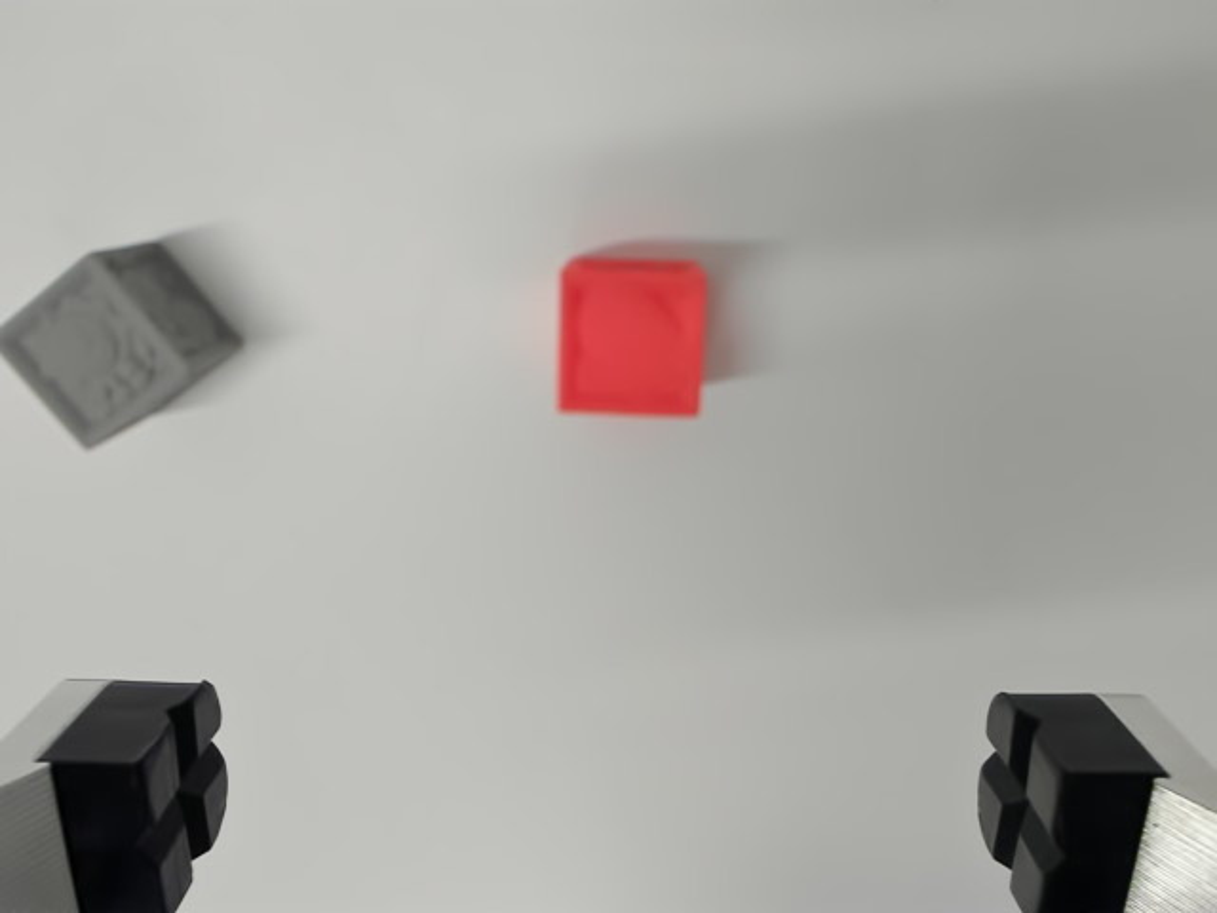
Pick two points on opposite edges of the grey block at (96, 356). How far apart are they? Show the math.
Actual span ≈ 7.3 cm
Edges: (44, 401), (189, 278)
Apparent span = sqrt((189 - 44)^2 + (401 - 278)^2) = 190 px
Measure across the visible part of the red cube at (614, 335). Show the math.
Actual span ≈ 5.2 cm
Edges: (562, 333), (702, 339)
Apparent span = sqrt((702 - 562)^2 + (339 - 333)^2) = 140 px
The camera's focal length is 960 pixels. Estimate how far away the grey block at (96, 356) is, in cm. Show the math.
Distance from the camera = focal length * actual span / apparent span = 960 * 7.3 / 190 = 36.9 cm
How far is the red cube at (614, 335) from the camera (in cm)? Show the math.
Distance from the camera = focal length * actual span / apparent span = 960 * 5.2 / 140 = 35.7 cm
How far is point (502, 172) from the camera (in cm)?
39.1
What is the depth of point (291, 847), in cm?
48.5
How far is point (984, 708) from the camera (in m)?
0.46
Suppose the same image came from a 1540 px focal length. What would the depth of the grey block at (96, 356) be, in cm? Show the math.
Distance from the camera = focal length * actual span / apparent span = 1540 * 7.3 / 190 = 59.2 cm
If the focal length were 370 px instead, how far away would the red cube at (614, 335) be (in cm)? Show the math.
Distance from the camera = focal length * actual span / apparent span = 370 * 5.2 / 140 = 13.7 cm
